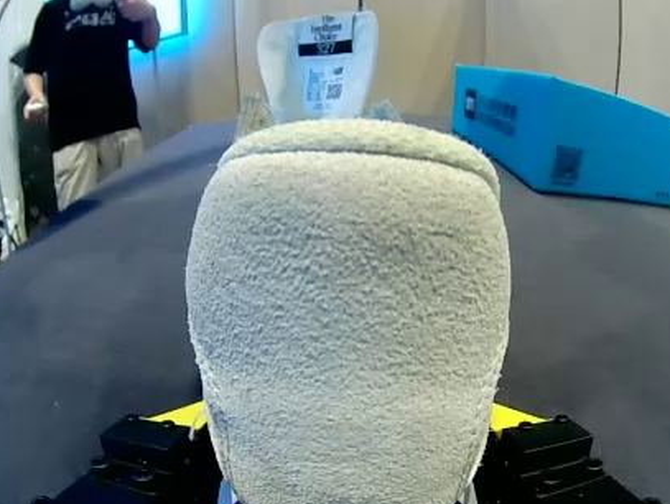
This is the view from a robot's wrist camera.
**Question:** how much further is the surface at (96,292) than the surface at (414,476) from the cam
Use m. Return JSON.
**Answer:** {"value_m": 0.165}

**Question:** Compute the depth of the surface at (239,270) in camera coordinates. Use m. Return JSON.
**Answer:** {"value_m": 0.055}

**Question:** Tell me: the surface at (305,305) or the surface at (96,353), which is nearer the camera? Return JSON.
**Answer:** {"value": "surface at (305,305)"}

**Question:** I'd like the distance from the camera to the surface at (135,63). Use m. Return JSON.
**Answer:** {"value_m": 1.531}

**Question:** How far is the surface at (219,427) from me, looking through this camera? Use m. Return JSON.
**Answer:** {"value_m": 0.061}

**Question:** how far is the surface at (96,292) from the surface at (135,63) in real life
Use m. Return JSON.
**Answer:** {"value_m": 1.972}

